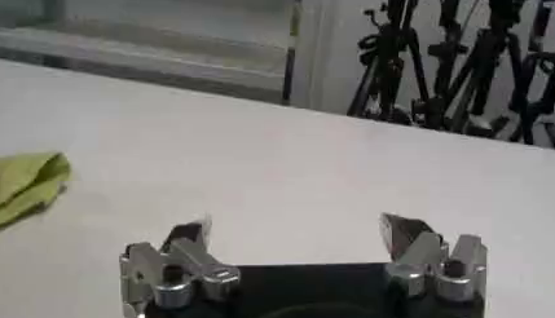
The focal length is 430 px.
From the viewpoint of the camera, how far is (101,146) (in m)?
0.450

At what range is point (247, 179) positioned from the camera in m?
0.419

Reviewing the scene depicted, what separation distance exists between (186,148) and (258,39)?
3.332 ft

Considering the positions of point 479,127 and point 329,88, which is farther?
point 329,88

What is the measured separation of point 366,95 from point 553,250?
82.0 cm

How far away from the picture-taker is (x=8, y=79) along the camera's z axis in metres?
0.623

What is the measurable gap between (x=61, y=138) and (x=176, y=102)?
18.2 cm

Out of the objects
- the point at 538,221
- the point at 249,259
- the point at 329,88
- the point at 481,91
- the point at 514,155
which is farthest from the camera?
the point at 329,88

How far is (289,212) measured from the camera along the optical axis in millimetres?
370

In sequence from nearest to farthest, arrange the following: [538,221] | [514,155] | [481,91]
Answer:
[538,221], [514,155], [481,91]

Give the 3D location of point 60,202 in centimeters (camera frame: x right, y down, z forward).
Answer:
(-17.2, 3.4, 34.6)

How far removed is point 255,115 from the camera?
0.592 meters

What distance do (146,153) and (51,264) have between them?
183mm

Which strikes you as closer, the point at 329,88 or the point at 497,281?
the point at 497,281

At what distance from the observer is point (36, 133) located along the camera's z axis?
46.4 cm

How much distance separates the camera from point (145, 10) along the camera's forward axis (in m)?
1.448

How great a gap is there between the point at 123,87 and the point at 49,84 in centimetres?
10.1

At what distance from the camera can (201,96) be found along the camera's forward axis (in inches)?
25.46

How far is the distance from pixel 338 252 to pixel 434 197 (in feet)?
0.503

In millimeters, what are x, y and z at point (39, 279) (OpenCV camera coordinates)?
(-145, 74, 268)

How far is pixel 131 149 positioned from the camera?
0.454m

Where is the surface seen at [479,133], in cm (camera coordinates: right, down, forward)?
(57.3, -7.2, 119.3)

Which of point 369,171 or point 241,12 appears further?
point 241,12
